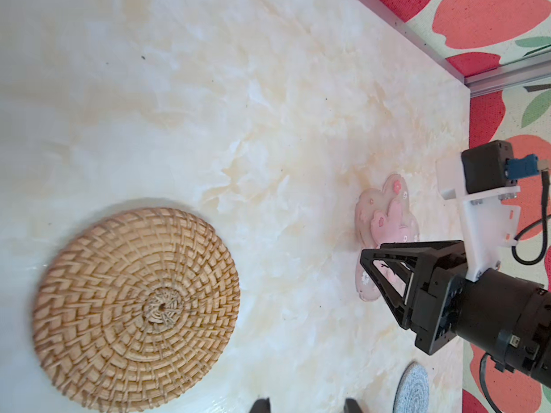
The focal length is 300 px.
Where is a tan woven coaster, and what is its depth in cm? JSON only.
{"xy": [135, 314], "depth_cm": 16.5}
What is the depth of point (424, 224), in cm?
44.5
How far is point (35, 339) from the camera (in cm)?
13.6
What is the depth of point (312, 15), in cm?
25.7
